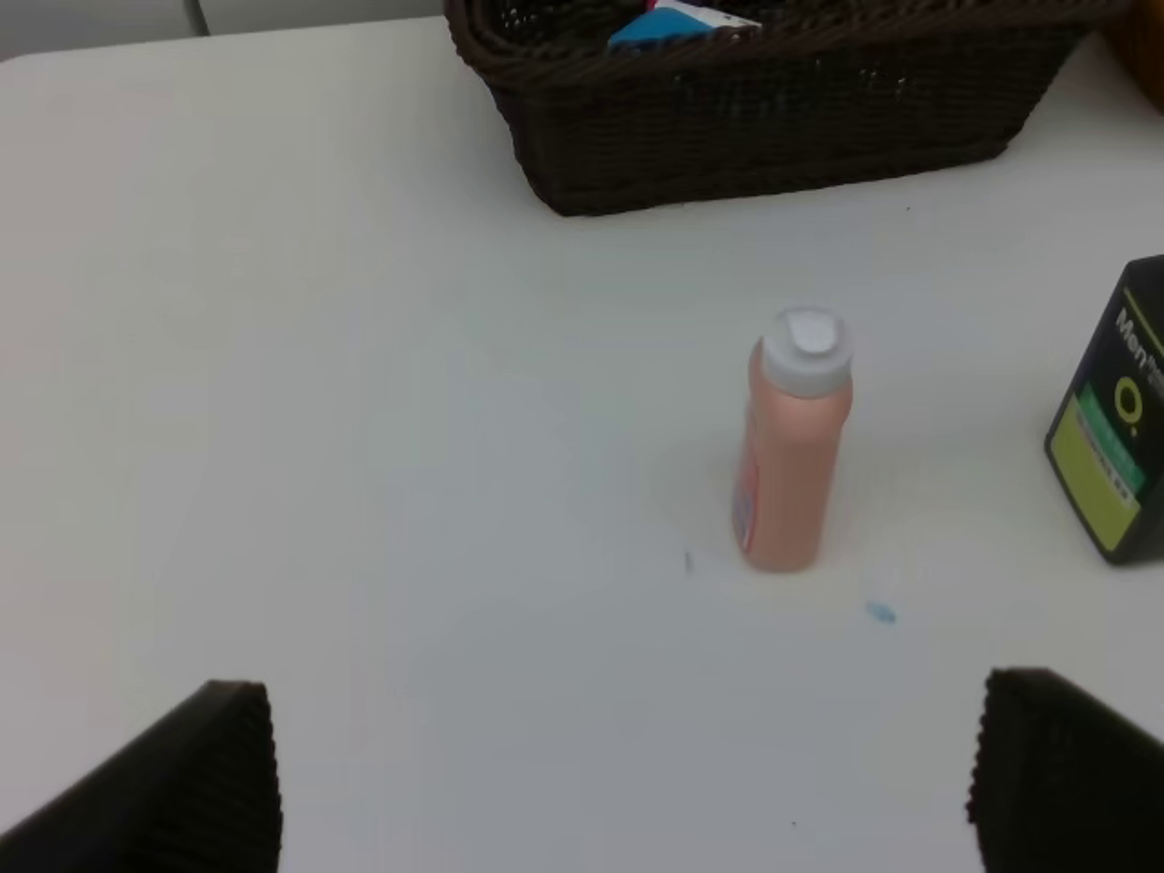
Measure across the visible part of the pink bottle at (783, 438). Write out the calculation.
Real size ≈ 3.1 cm
Edges: (747, 434), (837, 444)
Apparent size = √((837 - 747)² + (444 - 434)²) = 91 px
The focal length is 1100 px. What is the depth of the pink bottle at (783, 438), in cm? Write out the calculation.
Depth = focal length · real size / apparent size = 1100 · 3.1 / 91 = 37.5 cm
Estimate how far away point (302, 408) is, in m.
0.48
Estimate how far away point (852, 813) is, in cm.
37.0
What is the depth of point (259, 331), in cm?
50.4
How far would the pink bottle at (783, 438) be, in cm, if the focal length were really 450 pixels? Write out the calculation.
Depth = focal length · real size / apparent size = 450 · 3.1 / 91 = 15.3 cm
